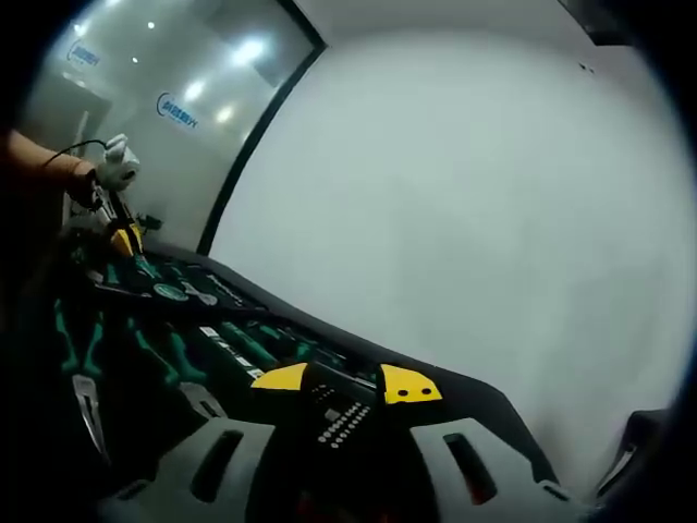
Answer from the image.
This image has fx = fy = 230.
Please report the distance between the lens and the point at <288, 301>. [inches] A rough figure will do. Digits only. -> 28
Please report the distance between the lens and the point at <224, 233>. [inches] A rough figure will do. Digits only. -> 37
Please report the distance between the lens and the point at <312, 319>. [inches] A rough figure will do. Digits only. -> 21
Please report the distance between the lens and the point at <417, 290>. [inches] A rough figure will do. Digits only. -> 22
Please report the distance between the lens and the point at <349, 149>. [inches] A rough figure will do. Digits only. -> 29
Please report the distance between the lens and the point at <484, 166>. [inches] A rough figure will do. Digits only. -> 21
